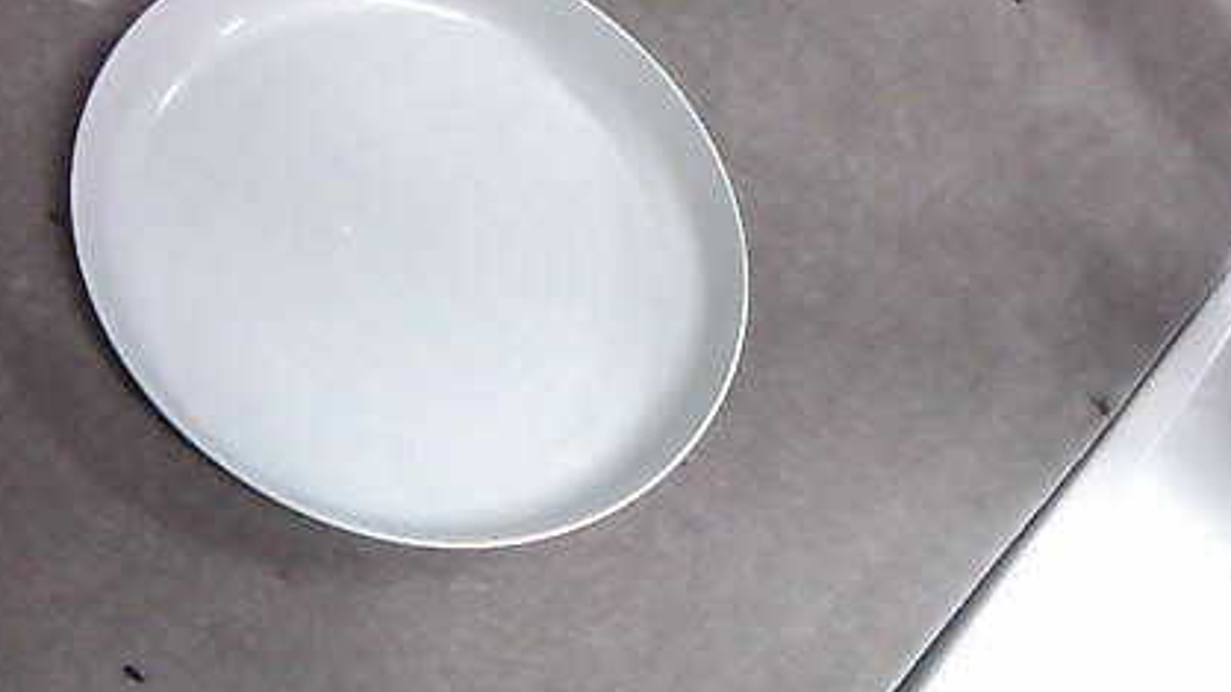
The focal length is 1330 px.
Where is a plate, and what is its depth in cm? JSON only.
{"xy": [407, 228], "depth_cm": 38.3}
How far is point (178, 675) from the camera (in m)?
0.33
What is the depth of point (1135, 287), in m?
0.48
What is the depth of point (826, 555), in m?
0.41
